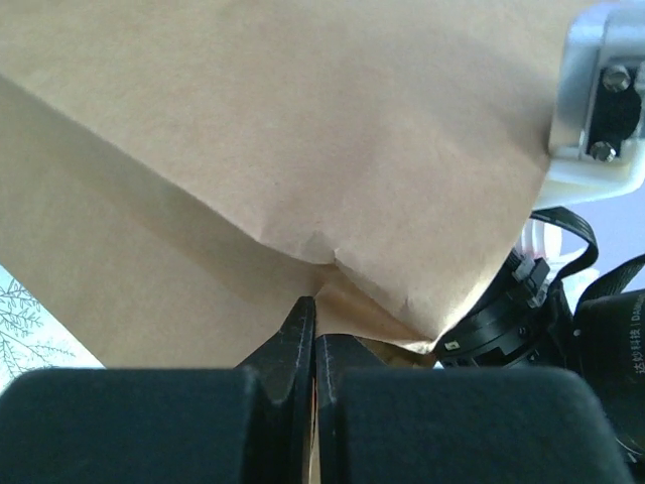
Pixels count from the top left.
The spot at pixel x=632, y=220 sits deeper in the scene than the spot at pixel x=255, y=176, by 0.597 metres.
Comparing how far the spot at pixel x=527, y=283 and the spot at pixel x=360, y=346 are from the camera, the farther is the spot at pixel x=527, y=283.
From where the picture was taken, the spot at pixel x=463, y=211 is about 0.119 metres away.
